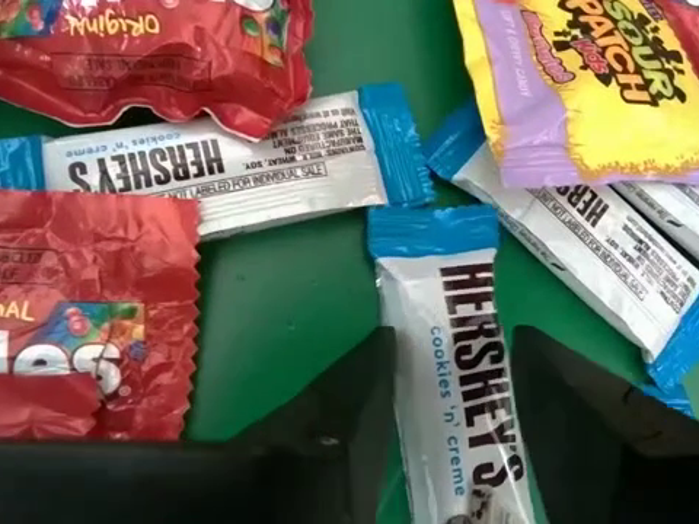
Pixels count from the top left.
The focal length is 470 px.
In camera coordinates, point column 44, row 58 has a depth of 0.104 meters.
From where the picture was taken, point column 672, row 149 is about 0.118 meters away.
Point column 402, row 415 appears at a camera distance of 0.108 meters.
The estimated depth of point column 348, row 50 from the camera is 0.126 meters.
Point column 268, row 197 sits 0.108 meters from the camera.
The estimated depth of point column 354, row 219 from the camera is 0.118 meters.
